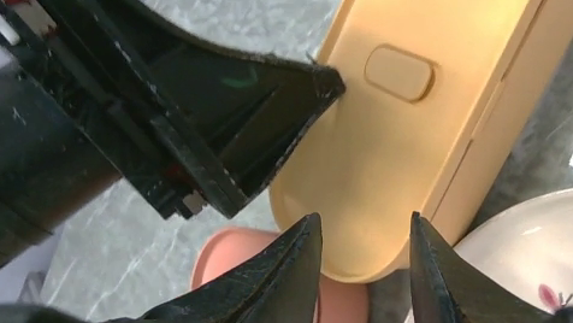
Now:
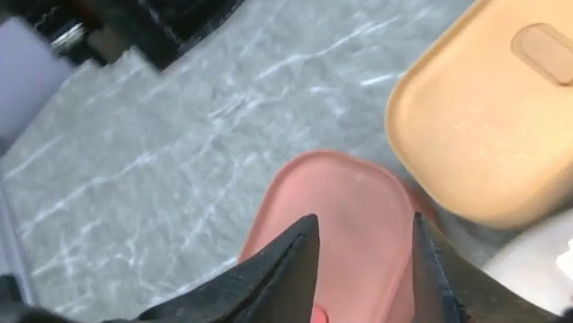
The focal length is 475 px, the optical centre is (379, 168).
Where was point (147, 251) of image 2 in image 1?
out of view
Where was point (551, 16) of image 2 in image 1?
[392, 29]
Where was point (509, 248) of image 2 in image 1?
hidden
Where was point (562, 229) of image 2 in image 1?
[478, 248]
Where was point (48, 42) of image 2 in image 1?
moved
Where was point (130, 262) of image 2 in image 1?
out of view
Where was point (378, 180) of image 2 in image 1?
hidden
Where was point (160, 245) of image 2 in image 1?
out of view
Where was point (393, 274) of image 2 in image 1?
out of view
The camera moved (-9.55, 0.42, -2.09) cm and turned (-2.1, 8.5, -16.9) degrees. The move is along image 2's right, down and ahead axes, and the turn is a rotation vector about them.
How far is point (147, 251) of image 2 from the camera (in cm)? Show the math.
Match in image 1: out of view, so can't triangulate
Estimated depth ≈ 40.0 cm
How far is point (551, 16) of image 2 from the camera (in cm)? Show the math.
Match in image 1: (392, 29)
Lens distortion: small
Without the rotation = (392, 29) rotated by (2.1, -8.5, 16.9) degrees = (365, 10)
Parallax in x = 365 − 551 = -186 px
Pixels from centre = 365 − 379 = -14 px
Depth = (focal length × move right − pixels from centre × move ahead) ÷ parallax = (475 × (-9.55) − (-14) × (-2.09)) ÷ (-186) = (-4536.25 − 29.26) ÷ (-186) = -4565.51 ÷ (-186) = 24.5 cm
